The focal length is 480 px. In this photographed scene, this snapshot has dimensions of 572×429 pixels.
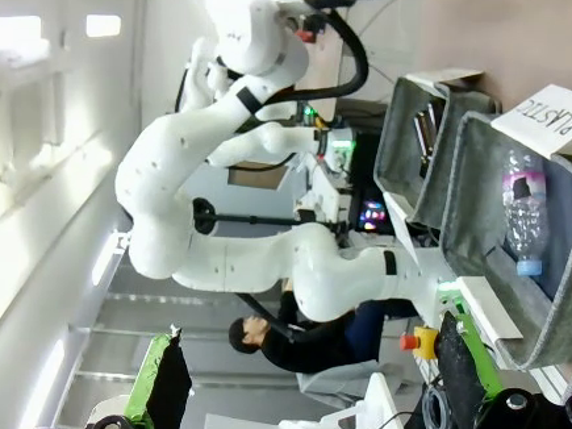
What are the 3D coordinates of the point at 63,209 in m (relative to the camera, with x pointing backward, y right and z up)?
(-3.476, -1.729, 0.042)

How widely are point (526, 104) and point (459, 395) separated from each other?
48.0cm

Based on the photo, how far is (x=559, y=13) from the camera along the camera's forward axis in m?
0.52

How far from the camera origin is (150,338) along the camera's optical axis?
4.03 metres

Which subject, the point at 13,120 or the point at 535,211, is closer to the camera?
the point at 535,211

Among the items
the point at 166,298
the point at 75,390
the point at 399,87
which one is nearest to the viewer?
the point at 399,87

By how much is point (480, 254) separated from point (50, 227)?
10.653 ft

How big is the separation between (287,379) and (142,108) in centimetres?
381.5

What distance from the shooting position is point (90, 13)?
380.0 centimetres

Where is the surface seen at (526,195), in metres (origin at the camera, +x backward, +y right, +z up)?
(-0.554, 0.302, 0.025)

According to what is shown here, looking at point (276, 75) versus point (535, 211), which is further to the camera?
point (276, 75)

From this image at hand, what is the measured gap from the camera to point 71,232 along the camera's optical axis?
12.294 ft

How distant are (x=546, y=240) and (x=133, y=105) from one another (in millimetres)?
5712

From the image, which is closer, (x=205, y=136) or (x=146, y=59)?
(x=205, y=136)

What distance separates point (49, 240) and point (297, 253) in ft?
9.28

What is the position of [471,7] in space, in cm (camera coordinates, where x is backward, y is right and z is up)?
(-76.0, 32.9, 37.1)

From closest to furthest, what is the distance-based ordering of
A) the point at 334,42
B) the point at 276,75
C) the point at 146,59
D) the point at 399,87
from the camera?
the point at 276,75 → the point at 399,87 → the point at 334,42 → the point at 146,59

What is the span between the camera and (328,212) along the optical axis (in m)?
2.16

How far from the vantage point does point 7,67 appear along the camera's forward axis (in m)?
2.45

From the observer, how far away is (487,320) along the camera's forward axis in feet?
1.74

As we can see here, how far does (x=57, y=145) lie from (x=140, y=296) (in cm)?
186.7

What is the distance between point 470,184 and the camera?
643 mm

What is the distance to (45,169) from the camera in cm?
313.9
